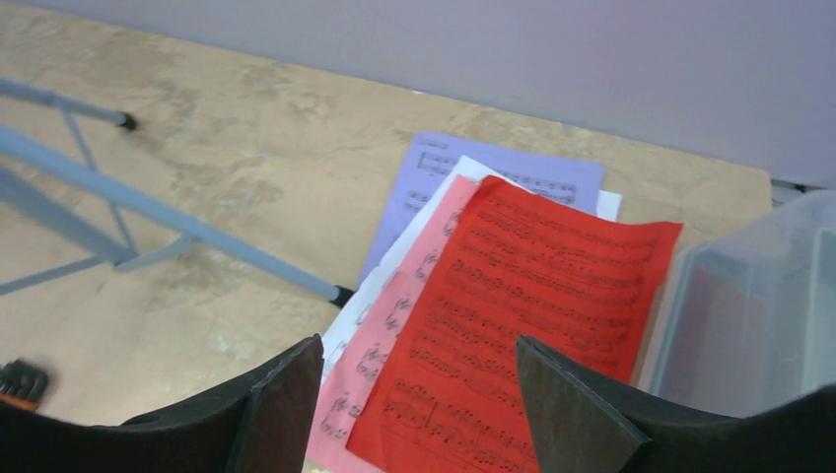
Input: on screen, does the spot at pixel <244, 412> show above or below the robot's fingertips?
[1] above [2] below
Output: 2
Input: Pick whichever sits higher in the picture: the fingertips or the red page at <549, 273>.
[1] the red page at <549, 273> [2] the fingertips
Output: 1
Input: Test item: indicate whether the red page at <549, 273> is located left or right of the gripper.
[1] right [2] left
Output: 1
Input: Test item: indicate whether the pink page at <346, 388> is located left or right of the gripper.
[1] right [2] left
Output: 2
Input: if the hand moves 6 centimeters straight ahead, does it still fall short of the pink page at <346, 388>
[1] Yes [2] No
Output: 1
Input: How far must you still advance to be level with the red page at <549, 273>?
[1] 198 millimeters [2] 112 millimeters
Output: 1
